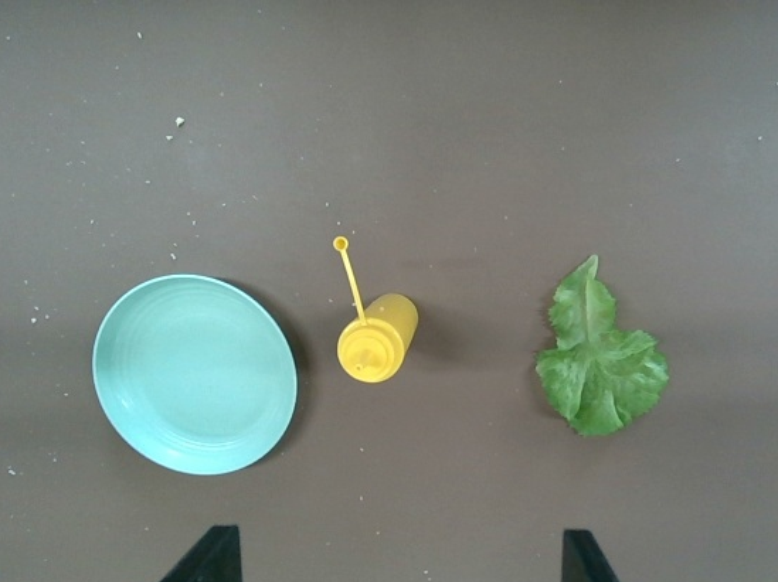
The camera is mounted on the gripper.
**Question:** Which way, left or right, is the correct direction to pan the camera to centre the leaf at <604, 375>? Format: JSON
**Answer:** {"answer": "right"}

**Question:** From the camera's view, which of left or right makes the statement 'the leaf lies to the ___ of the yellow squeeze bottle at <374, 343>' untrue? Format: JSON
**Answer:** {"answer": "left"}

